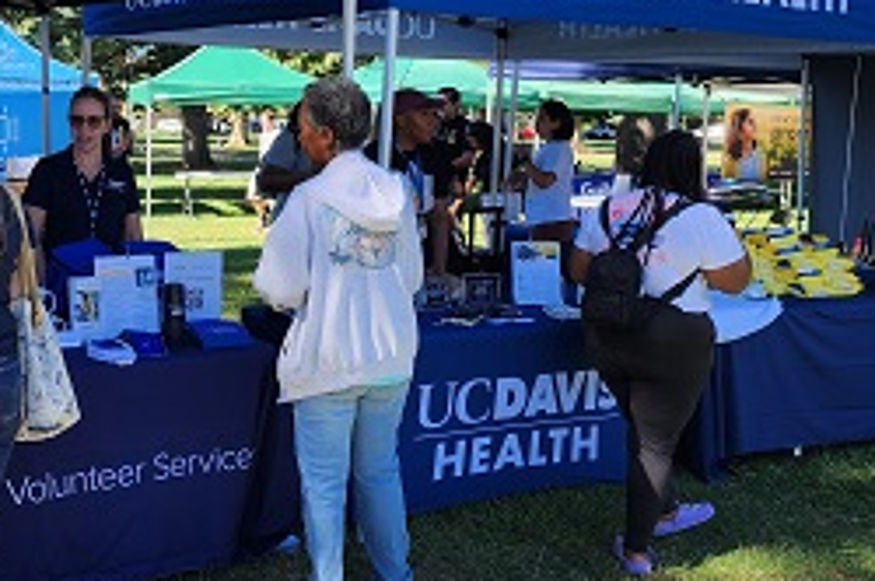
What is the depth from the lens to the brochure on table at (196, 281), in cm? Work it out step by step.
Edge pixels: (191, 249), (191, 321)
Actual size across the view ≈ 23.8 cm
Size in pixels = 321 - 249 = 72 px
Focal length ≈ 1230 px
Distance from the camera = focal length × actual size / size in pixels = 1230 × 23.8 / 72 = 406.6 cm
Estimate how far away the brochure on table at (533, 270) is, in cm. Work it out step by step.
Edge pixels: (538, 241), (538, 307)
Actual size across the view ≈ 27.2 cm
Size in pixels = 307 - 241 = 66 px
Distance from the camera = focal length × actual size / size in pixels = 1230 × 27.2 / 66 = 506.9 cm
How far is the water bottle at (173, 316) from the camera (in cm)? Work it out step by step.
Edge pixels: (168, 283), (179, 350)
Actual size across the view ≈ 22.1 cm
Size in pixels = √((179 - 168)² + (350 - 283)²) = 68 px
Distance from the camera = focal length × actual size / size in pixels = 1230 × 22.1 / 68 = 399.8 cm
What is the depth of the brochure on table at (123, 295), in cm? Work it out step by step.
Edge pixels: (115, 255), (115, 336)
Actual size across the view ≈ 25.4 cm
Size in pixels = 336 - 255 = 81 px
Distance from the camera = focal length × actual size / size in pixels = 1230 × 25.4 / 81 = 385.7 cm
